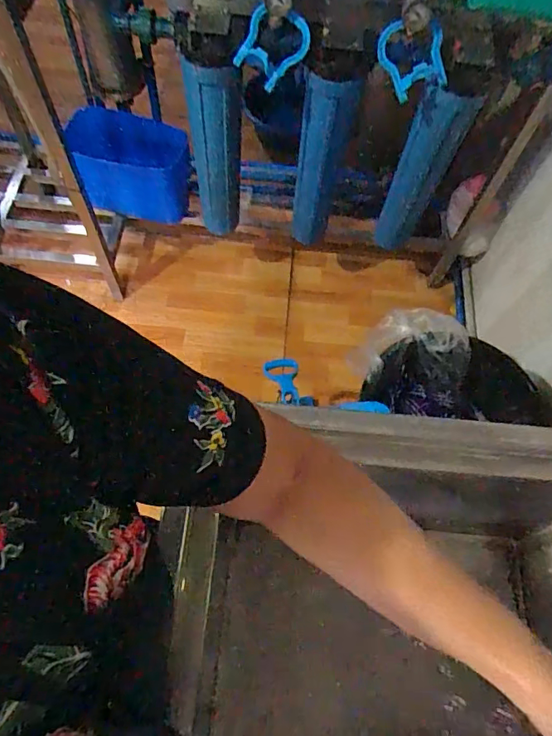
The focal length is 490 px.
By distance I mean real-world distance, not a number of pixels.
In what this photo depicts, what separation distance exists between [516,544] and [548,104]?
36.94 inches

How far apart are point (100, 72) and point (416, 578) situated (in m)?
1.303

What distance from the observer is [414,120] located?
42.72 inches

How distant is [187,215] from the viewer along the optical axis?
1449mm

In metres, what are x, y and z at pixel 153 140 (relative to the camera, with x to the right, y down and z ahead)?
(-0.322, -0.600, 1.293)

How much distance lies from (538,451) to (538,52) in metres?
0.934

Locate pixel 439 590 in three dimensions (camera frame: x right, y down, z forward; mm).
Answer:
(104, 142, 312)

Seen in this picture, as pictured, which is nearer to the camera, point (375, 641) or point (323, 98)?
point (375, 641)

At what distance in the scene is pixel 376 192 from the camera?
57.02 inches

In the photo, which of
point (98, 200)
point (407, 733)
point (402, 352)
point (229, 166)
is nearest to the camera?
point (407, 733)

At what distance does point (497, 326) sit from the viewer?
1368 mm

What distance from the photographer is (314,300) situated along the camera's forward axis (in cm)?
158.8

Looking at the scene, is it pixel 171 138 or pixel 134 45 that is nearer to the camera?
pixel 134 45

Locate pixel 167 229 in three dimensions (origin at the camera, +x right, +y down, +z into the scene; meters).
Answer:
(-0.354, -0.454, 1.604)

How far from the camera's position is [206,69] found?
935 mm

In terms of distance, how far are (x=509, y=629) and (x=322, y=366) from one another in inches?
49.58

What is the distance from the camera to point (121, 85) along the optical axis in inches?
46.76

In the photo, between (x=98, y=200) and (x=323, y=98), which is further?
(x=98, y=200)

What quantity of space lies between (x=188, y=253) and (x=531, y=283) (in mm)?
1031

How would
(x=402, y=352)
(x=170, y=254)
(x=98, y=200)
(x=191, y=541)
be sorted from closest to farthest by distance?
(x=191, y=541) < (x=402, y=352) < (x=98, y=200) < (x=170, y=254)

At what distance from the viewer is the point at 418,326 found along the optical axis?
1.018 meters

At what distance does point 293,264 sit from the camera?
5.383 ft

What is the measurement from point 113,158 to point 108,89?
0.517 ft
